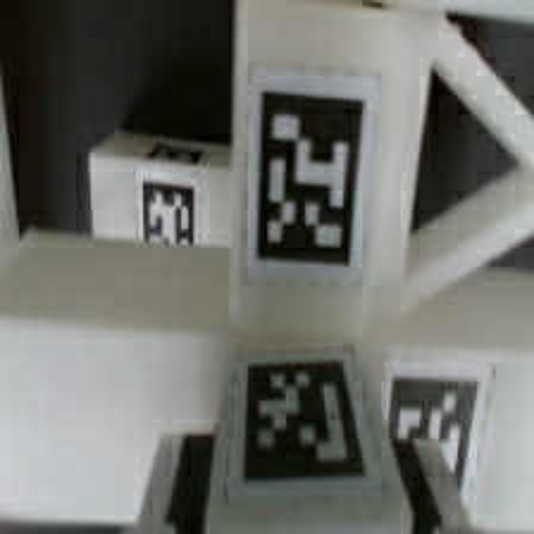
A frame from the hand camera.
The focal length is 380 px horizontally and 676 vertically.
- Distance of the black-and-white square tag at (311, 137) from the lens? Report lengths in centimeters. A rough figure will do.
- About 7 centimeters.
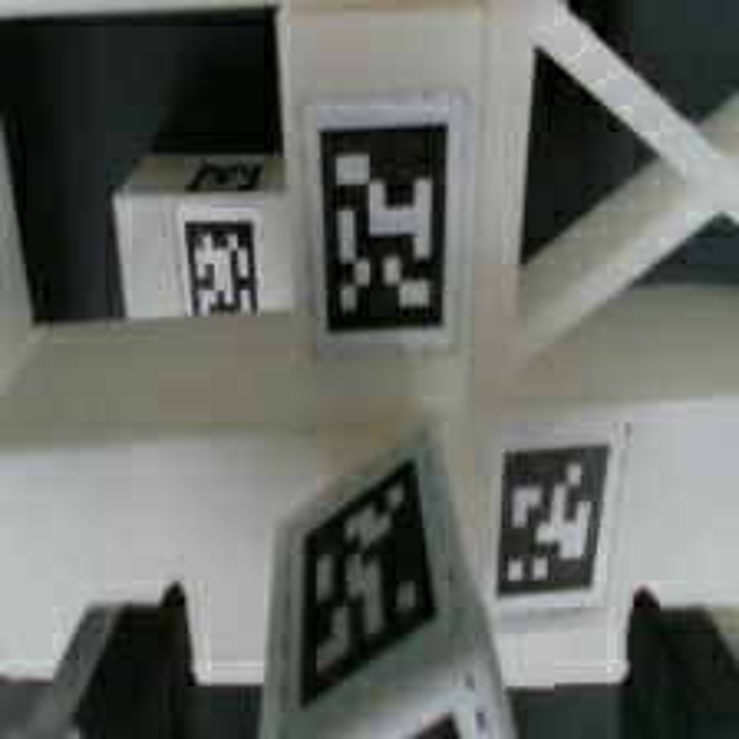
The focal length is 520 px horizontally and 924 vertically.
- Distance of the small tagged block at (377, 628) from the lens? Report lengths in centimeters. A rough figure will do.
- About 7 centimeters.
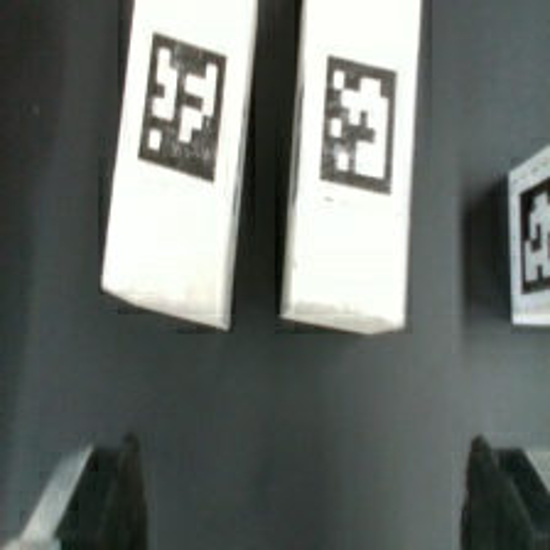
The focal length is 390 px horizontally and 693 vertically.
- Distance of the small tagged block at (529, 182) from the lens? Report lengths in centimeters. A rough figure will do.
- About 13 centimeters.
